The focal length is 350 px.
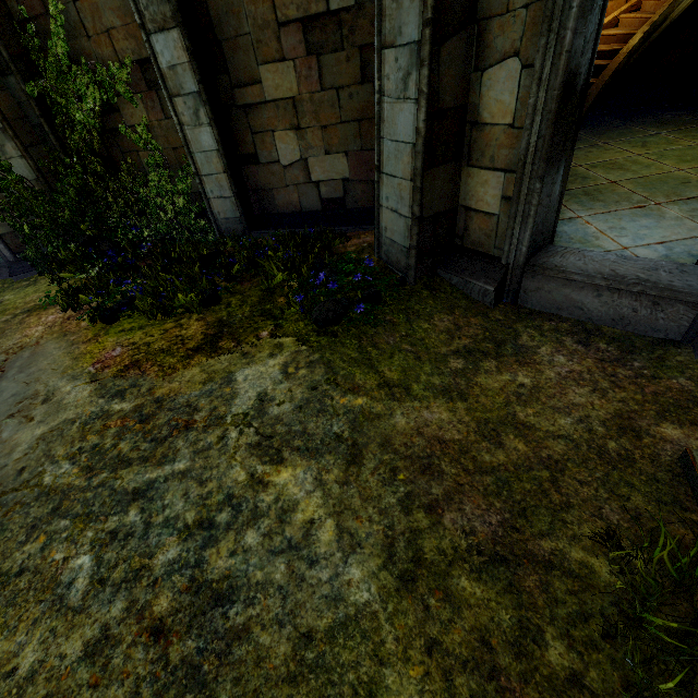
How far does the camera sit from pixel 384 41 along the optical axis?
145 inches

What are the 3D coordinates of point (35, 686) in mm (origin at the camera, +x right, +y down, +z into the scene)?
(-1818, 1957, 2023)

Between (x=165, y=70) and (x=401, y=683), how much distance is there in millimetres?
7721

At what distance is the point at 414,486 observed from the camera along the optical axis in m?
2.72

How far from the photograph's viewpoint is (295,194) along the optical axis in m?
6.50

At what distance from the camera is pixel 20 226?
650 cm

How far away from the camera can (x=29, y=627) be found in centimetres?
225

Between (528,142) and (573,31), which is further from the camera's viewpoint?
(528,142)

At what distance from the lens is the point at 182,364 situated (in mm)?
4051

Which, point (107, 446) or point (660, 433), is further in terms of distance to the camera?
point (107, 446)

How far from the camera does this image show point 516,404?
127 inches

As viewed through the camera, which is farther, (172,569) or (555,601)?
(172,569)

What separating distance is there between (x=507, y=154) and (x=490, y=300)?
1594 mm

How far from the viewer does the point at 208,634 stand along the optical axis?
2139mm

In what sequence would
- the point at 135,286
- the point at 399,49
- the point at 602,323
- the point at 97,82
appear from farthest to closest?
the point at 97,82 → the point at 135,286 → the point at 602,323 → the point at 399,49

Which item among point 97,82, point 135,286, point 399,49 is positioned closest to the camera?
point 399,49

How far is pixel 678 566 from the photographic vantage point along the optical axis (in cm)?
200

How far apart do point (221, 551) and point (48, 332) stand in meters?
4.79

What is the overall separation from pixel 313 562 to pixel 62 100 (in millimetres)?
8788

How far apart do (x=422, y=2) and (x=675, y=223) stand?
4.38 metres

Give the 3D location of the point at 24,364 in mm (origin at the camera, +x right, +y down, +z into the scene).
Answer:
(-4293, 209, 4617)

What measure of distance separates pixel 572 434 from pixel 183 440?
3.38 m

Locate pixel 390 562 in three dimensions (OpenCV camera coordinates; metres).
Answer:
(0.28, 1.43, 2.34)
